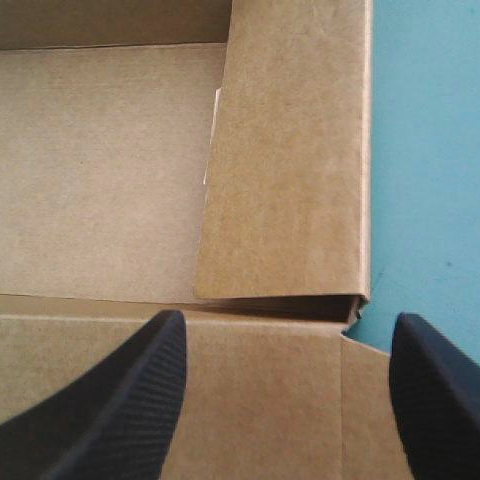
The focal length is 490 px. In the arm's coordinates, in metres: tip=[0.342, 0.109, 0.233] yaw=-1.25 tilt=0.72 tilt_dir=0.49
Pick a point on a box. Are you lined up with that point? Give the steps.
Box: at (96, 229)
Spot straight below the gripper: (324, 373)
Error right in the image ~ -0.143 m
Error up in the image ~ 0.084 m
Image right, in the arm's axes = (cos(yaw), sin(yaw)) = (cos(-1.25), sin(-1.25)) = (0.315, -0.949)
Image up, in the arm's axes = (-sin(yaw), cos(yaw)) = (0.949, 0.315)
Move = error right * image right + error up * image up = -0.143 * (0.315, -0.949) + 0.084 * (0.949, 0.315) = (0.035, 0.162) m
Goal = tip + move = (0.342, 0.109) + (0.035, 0.162) = (0.377, 0.271) m
Length of the move = sqrt(0.035**2 + 0.162**2) = 0.166 m
Lined up (within 0.02 m)? 0.166 >= 0.02, so no
